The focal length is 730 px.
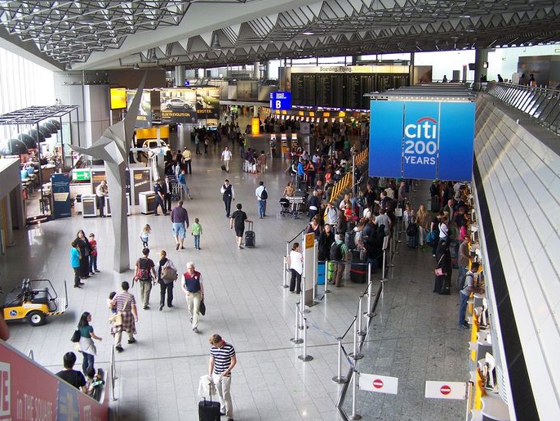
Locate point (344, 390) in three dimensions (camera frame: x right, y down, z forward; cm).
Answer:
(92, 254, 1027)

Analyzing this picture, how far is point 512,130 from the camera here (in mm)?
13426

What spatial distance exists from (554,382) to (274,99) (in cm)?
4849

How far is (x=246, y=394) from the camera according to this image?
34.2ft

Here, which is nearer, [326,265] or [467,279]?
[467,279]

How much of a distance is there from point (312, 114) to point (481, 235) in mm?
49698

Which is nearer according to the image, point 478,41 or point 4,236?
point 4,236

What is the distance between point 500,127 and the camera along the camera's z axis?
624 inches

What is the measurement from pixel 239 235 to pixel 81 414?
1327 cm

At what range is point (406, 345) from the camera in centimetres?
1235

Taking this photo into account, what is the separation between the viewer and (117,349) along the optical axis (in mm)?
12198

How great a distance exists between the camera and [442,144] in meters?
14.7

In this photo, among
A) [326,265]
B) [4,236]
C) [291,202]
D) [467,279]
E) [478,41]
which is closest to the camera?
[467,279]

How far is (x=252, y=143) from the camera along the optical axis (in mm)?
53516

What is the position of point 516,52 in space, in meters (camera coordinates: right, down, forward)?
(18.82, -12.55, 57.92)

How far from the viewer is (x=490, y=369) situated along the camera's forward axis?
8277mm

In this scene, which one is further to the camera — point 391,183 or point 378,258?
point 391,183

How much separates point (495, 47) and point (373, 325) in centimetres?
4540

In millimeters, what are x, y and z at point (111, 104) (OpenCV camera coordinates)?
(-10825, -6815, 46609)

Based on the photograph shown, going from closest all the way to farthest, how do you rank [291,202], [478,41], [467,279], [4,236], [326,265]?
[467,279], [326,265], [4,236], [291,202], [478,41]

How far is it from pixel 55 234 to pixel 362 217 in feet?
30.0

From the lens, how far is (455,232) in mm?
21081

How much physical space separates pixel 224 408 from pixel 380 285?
284 inches
